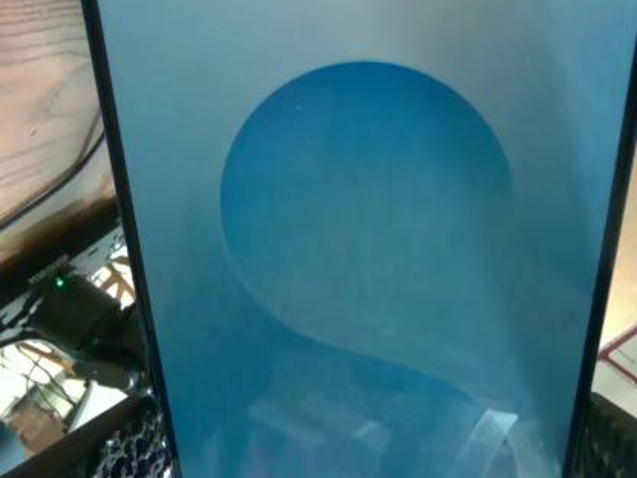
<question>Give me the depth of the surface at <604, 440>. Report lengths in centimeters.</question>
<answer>7.6</answer>
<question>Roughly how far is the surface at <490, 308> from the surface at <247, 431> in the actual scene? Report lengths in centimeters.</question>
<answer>4.8</answer>
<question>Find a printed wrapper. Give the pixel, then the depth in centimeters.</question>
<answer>not visible</answer>
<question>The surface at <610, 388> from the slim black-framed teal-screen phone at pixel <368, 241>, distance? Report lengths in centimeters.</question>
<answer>403.2</answer>
